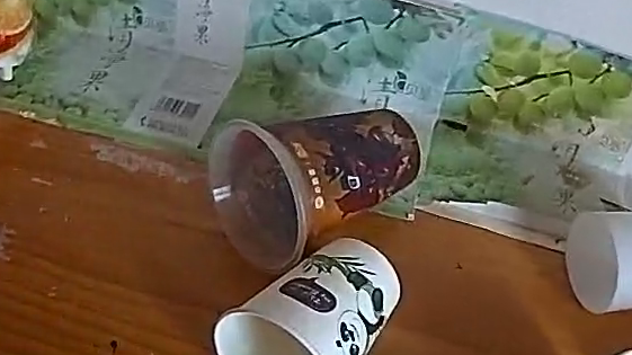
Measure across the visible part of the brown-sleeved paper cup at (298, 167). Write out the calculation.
True size ≈ 12.3 cm
Edge pixels: (219, 221), (385, 110)
Size in pixels = √((385 − 219)² + (221 − 110)²) = 200 px
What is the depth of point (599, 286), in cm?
40.9
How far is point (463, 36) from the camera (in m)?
0.463
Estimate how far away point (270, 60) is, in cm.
51.8
